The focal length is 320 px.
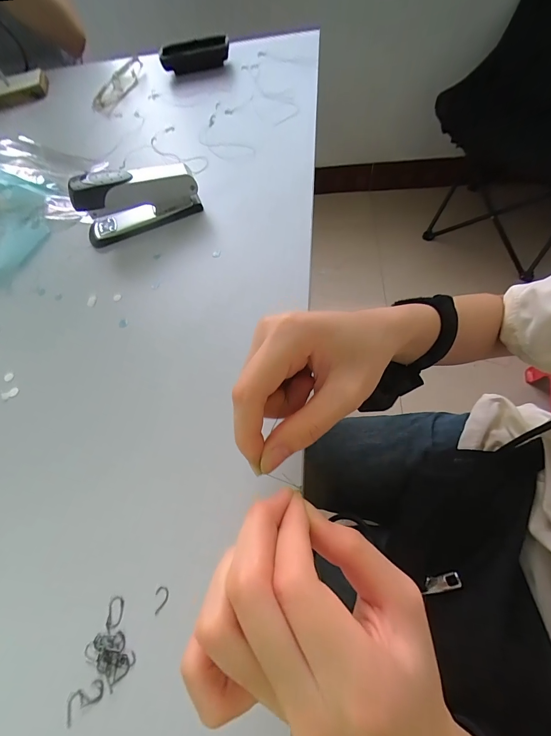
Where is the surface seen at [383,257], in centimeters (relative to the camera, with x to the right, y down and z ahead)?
(46.8, -47.7, 139.4)

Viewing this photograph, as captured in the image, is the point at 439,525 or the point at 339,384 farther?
the point at 439,525

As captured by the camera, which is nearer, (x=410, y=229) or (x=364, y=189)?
(x=410, y=229)

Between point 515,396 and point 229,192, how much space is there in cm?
69.3

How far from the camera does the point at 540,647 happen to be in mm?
261

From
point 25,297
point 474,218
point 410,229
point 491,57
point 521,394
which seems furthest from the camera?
point 410,229

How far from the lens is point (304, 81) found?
468 mm

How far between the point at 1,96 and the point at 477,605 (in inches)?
37.43

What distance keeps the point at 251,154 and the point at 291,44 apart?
246 mm

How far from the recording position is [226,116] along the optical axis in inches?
17.45

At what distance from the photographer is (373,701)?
0.09 meters

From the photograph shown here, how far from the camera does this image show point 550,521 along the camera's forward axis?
0.28 metres

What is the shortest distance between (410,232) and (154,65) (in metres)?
1.14

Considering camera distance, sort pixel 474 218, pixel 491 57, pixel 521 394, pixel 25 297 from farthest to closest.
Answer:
pixel 474 218 > pixel 491 57 > pixel 521 394 > pixel 25 297

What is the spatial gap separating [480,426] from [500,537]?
0.13m

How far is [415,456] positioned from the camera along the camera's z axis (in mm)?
376

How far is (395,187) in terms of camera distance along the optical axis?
1527mm

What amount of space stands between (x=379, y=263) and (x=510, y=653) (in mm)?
1354

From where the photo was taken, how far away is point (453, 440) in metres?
0.38

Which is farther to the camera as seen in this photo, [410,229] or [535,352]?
[410,229]

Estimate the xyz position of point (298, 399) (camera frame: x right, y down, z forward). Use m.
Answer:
(0.012, 0.016, 0.167)

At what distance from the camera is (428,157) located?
1.43 metres

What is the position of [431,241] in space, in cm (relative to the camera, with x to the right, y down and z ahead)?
(63.8, -51.8, 132.0)
